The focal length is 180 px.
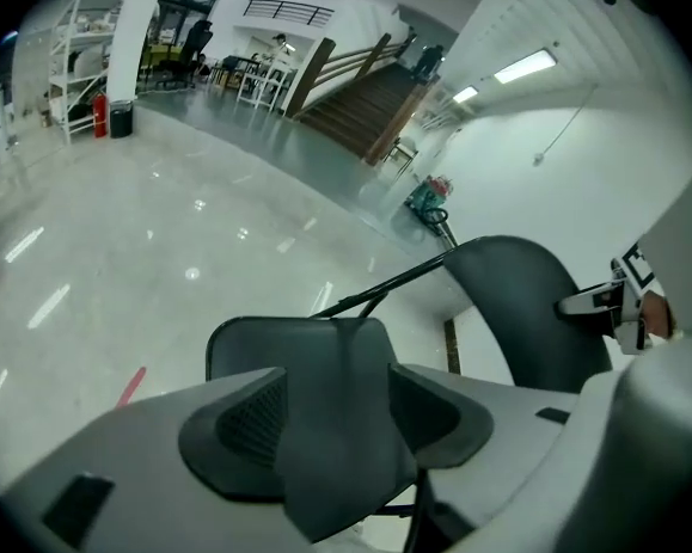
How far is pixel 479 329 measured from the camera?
3.409 ft

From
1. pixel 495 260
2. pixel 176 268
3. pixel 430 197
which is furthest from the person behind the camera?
pixel 430 197

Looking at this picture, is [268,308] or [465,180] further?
[465,180]

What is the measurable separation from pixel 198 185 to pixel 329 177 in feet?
2.86

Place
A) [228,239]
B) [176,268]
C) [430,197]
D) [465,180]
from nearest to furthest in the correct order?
[176,268], [228,239], [430,197], [465,180]

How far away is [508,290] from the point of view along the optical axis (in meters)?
0.24

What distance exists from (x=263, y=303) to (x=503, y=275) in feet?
2.56

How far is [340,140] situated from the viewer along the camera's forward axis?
7.453ft

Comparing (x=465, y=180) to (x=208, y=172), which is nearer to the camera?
(x=208, y=172)

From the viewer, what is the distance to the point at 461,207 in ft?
6.56

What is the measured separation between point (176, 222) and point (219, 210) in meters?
0.25

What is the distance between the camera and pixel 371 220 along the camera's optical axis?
1069mm

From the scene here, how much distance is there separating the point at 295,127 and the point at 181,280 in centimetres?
224.8

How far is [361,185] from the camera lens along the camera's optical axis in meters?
1.44

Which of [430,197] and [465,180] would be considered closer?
[430,197]

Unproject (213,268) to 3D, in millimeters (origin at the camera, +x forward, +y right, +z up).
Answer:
(676, -576, 38)

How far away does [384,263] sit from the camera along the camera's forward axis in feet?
3.77

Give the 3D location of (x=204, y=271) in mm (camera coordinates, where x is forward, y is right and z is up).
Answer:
(647, -598, 22)

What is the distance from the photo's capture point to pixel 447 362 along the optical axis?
110.5cm

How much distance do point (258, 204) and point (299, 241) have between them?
37.5cm

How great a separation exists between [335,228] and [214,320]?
0.80 metres

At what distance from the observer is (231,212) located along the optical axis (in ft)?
2.95

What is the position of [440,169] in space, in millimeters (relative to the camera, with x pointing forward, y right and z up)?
(3349, 2056, 2341)
